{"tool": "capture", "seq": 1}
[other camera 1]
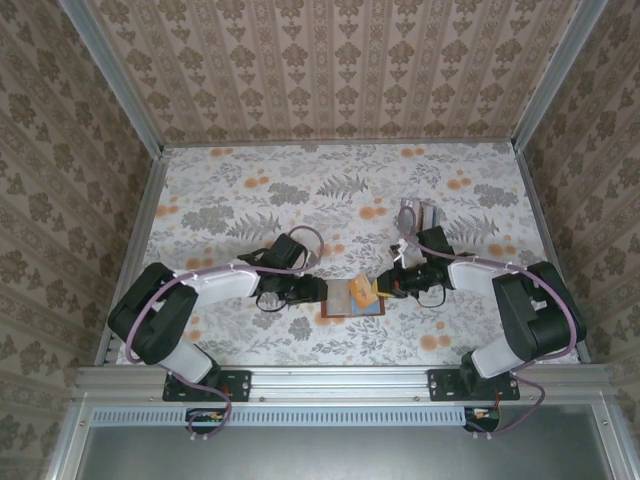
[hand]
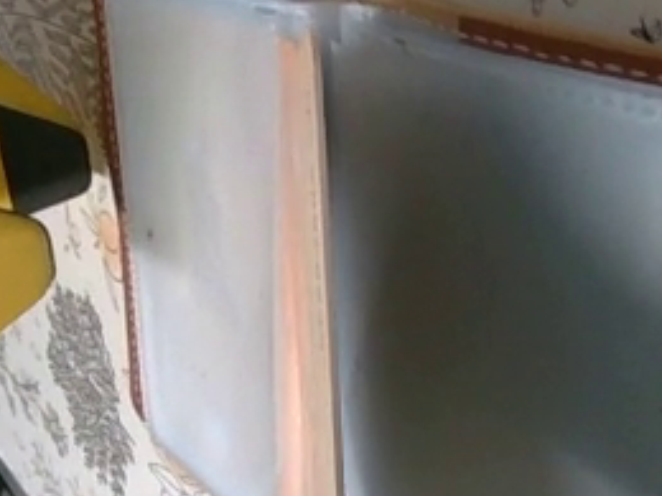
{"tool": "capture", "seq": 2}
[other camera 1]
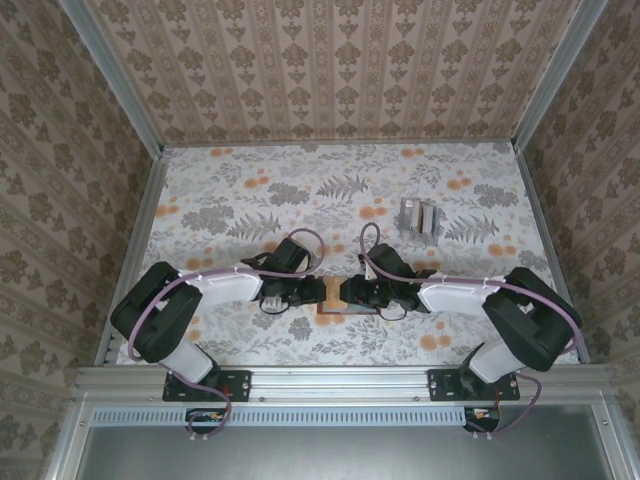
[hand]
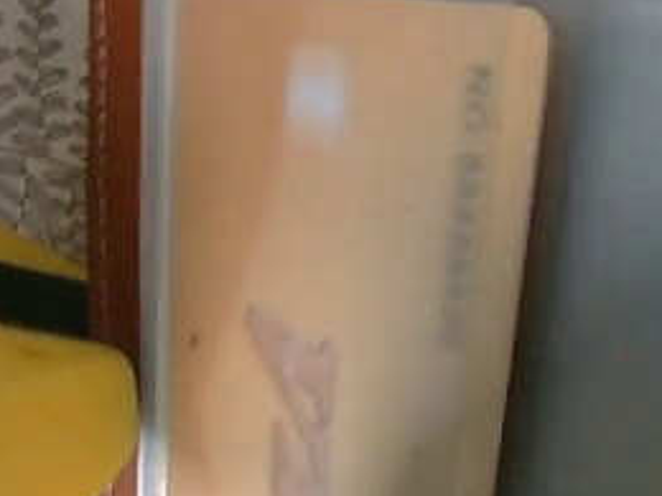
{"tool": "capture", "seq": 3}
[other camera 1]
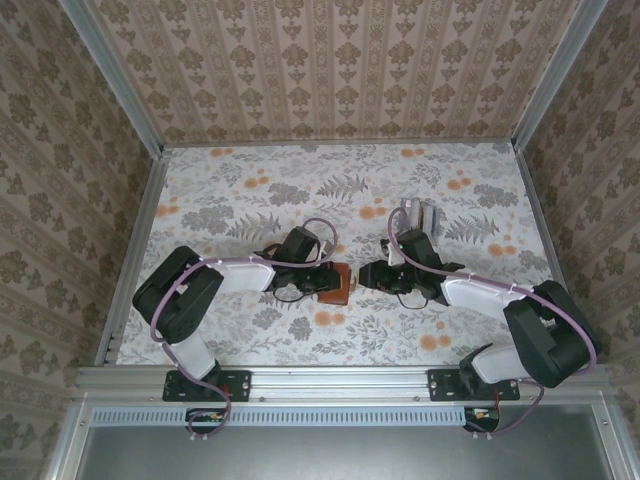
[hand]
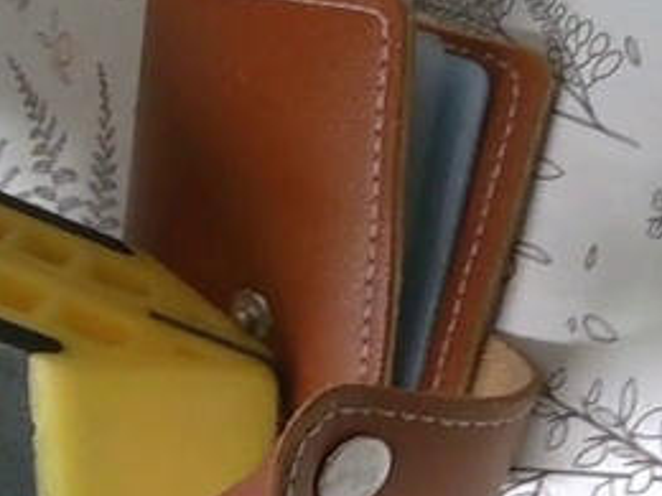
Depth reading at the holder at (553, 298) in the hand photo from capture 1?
107 mm

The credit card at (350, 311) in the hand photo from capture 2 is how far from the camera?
103 mm

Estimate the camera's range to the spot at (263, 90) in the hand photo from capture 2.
108 mm

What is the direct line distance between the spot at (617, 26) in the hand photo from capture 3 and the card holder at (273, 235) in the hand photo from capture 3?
57 mm

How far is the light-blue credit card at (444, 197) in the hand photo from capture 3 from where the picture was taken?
138 mm

